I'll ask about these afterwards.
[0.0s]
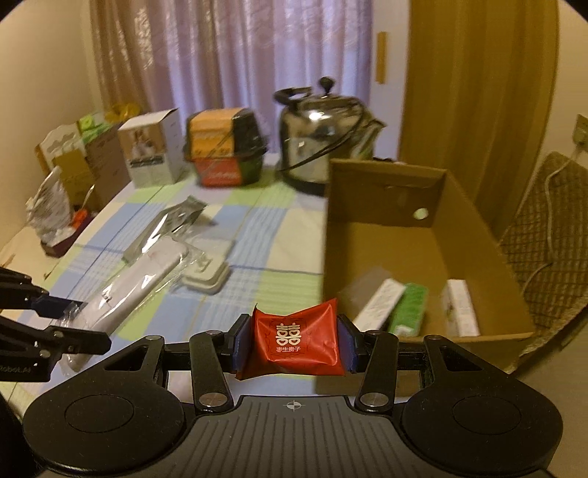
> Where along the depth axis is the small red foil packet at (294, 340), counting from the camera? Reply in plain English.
It's roughly 13.0 cm from the lens.
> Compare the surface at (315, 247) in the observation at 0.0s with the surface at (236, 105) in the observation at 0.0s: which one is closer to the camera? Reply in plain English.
That's the surface at (315, 247) in the observation at 0.0s.
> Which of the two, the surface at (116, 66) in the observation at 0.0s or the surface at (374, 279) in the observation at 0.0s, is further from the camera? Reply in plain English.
The surface at (116, 66) in the observation at 0.0s, I'd say.
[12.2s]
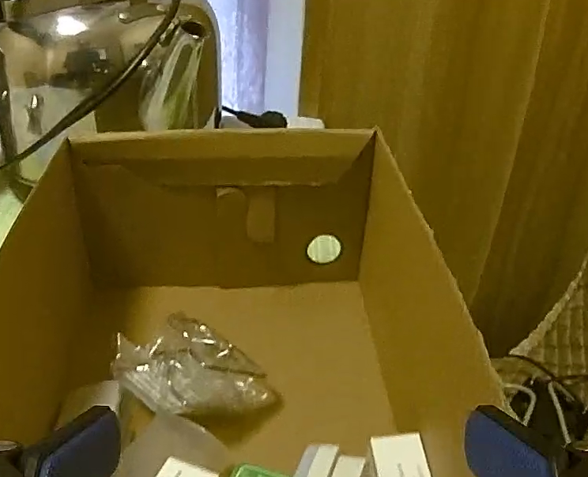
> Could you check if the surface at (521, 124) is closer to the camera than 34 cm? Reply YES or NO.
NO
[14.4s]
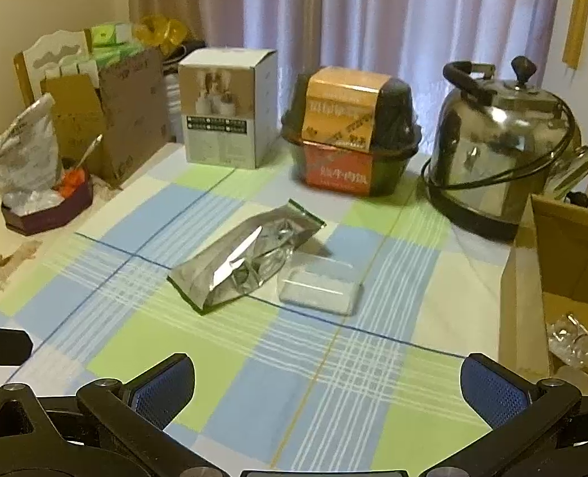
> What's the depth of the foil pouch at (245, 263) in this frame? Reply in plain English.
Looks like 47.1 cm.
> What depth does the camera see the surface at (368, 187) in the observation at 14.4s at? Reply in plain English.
It's roughly 62.5 cm from the lens.
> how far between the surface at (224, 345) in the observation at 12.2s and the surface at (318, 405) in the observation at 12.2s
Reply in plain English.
About 7.0 cm, straight-line.
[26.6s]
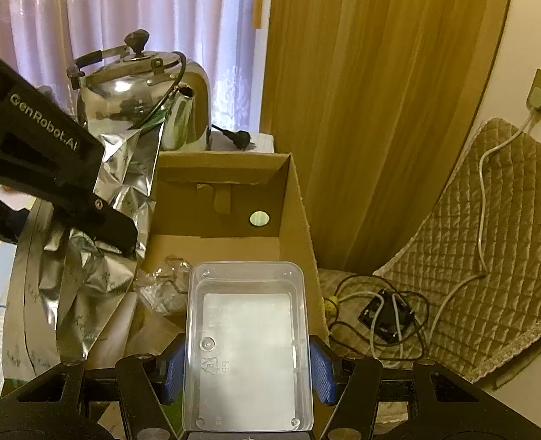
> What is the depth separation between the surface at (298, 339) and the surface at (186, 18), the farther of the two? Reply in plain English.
The surface at (186, 18) is 106.2 cm farther back.
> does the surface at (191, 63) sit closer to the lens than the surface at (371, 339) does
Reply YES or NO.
YES
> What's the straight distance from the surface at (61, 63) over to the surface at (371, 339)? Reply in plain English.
I'd say 164.9 cm.
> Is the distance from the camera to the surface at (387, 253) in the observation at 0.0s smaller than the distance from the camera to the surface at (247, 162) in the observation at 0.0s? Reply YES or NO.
YES
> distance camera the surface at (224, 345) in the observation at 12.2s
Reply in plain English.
Approximately 36.5 cm.
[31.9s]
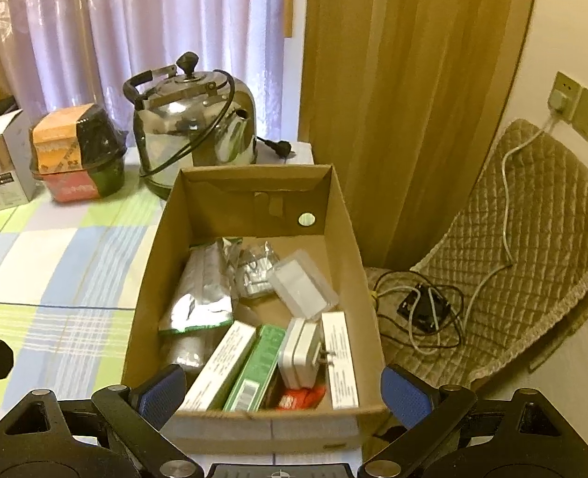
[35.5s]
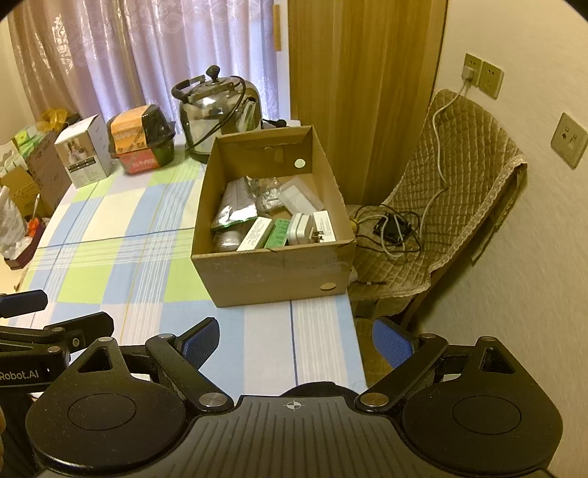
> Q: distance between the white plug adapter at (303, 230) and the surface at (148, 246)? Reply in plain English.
Roughly 33.2 cm in a straight line.
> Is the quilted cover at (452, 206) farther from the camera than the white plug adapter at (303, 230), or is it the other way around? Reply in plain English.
The quilted cover lies farther out.
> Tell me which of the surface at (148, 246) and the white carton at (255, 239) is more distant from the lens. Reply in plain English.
The more distant is the surface at (148, 246).
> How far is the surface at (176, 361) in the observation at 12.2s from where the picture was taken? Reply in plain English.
Looks like 32.6 cm.
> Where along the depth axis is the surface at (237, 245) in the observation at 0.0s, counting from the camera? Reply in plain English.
That's 48.5 cm.
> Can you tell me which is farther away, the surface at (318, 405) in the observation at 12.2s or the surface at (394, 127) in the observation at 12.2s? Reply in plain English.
The surface at (394, 127) in the observation at 12.2s is further away.
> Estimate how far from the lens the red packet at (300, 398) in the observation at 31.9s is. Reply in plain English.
34.4 cm or so.
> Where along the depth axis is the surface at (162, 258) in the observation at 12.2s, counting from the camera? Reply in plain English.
42.9 cm or so.
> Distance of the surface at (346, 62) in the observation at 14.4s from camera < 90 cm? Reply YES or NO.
NO
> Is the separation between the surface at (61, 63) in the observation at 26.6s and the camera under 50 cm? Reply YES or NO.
NO
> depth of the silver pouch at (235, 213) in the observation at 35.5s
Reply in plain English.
Looks like 45.6 cm.
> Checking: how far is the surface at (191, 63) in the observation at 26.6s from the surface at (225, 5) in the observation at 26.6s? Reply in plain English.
Close to 97.3 cm.
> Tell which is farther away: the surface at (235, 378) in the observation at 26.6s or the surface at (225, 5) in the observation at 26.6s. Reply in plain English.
That's the surface at (225, 5) in the observation at 26.6s.
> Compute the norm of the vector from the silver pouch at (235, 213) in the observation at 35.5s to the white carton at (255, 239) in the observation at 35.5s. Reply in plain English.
My estimate is 6.9 cm.
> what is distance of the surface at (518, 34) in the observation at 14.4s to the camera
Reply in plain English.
Maybe 120.7 cm.
